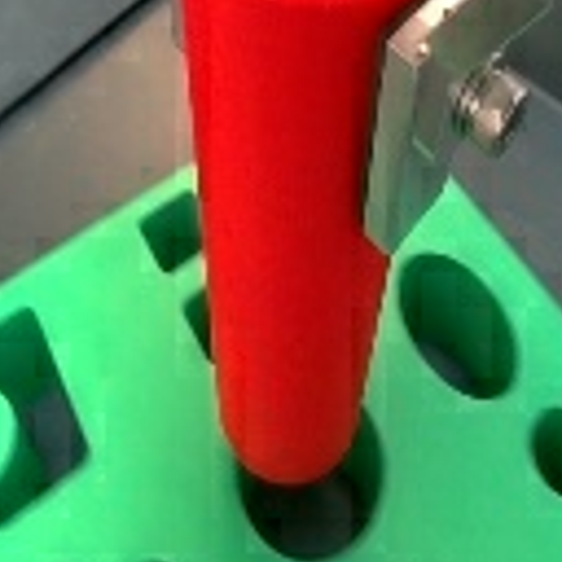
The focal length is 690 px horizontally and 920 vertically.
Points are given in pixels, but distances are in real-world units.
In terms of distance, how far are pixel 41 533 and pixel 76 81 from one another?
0.756 ft

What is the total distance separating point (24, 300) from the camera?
0.27 metres

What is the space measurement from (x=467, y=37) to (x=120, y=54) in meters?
0.34

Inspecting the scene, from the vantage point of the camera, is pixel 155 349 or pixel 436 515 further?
pixel 155 349

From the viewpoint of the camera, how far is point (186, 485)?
0.788 feet

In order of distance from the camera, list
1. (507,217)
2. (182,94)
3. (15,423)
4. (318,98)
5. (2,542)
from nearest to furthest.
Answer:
(318,98) → (2,542) → (15,423) → (507,217) → (182,94)

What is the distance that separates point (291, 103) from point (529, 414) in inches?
6.79

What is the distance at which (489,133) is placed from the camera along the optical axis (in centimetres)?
10.5

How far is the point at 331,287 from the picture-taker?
0.489 feet

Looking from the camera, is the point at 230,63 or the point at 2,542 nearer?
the point at 230,63

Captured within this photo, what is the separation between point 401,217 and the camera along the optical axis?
126 mm

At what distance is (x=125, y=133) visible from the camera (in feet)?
1.25

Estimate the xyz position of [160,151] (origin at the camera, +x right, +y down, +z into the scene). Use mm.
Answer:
(-67, -54, 375)

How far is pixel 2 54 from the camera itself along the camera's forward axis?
384mm

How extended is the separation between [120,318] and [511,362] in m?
0.15

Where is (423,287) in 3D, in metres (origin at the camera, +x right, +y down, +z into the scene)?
(0.061, 0.002, 0.297)

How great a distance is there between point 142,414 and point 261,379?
0.297 feet

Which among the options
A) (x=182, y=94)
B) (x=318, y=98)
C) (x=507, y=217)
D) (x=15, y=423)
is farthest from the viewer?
(x=182, y=94)

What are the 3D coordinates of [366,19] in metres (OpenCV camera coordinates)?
(0.013, -0.030, 0.104)

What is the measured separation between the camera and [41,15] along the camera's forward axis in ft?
1.30

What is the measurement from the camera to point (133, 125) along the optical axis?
385 millimetres

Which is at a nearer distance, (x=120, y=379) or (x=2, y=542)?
(x=2, y=542)

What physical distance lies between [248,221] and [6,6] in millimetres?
311
